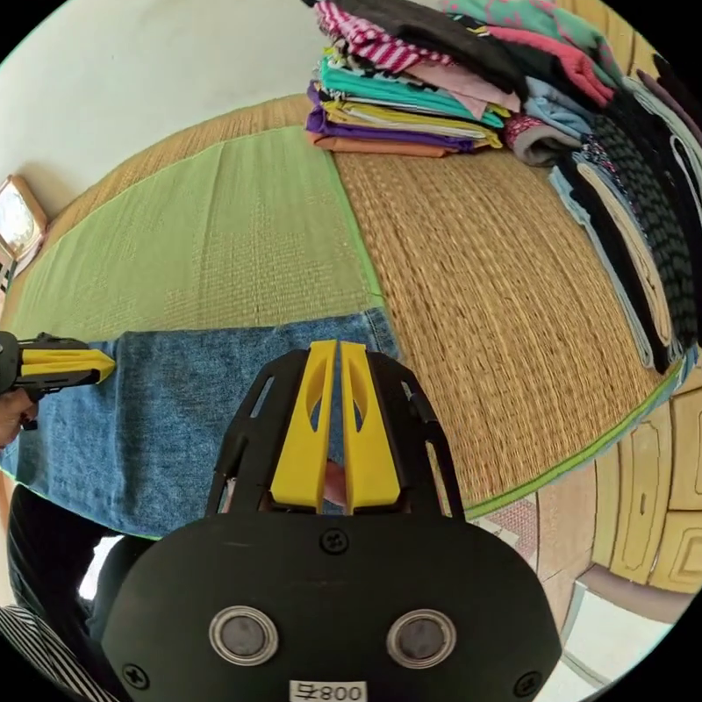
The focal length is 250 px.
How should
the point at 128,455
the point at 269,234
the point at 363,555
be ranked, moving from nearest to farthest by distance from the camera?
the point at 363,555 → the point at 128,455 → the point at 269,234

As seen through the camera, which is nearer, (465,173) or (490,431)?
(490,431)

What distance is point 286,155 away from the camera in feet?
1.312

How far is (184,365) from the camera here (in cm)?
25.2

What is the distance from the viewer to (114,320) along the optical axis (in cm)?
29.7

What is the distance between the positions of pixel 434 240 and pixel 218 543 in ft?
1.212

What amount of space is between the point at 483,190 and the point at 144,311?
2.001 ft

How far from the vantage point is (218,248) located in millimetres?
324

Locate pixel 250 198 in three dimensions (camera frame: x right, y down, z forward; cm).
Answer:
(-17.1, -26.5, 35.8)

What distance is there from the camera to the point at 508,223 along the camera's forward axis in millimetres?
329

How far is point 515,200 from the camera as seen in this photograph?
13.73 inches

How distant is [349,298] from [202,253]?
24.9 cm

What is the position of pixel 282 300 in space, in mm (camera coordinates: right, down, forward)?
(-83, -62, 290)

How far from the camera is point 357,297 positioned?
28.8 cm

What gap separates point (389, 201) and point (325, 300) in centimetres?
20.5

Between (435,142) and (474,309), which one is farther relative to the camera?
(435,142)

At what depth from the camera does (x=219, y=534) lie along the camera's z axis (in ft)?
0.137

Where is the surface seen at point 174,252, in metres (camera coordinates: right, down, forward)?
(-0.296, -0.168, 0.330)

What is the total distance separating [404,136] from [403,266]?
0.988 feet

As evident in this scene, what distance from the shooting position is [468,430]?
232mm

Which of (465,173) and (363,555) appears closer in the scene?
(363,555)

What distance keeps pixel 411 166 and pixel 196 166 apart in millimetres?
487

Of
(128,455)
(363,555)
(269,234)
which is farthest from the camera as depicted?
(269,234)
